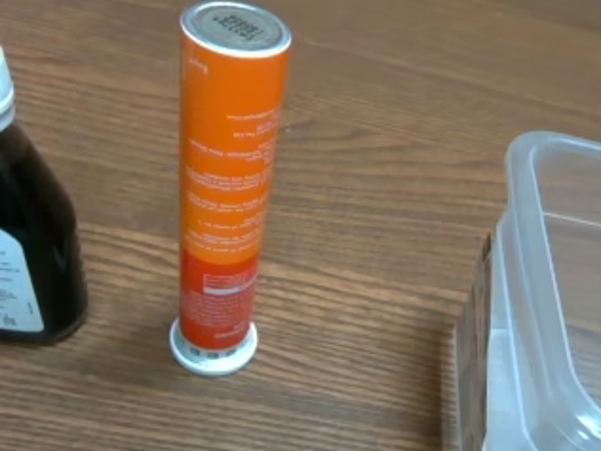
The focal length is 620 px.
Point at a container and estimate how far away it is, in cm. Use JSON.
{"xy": [234, 37], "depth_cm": 15.0}
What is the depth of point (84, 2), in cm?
39.2
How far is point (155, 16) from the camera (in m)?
0.402
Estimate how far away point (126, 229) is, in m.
0.281
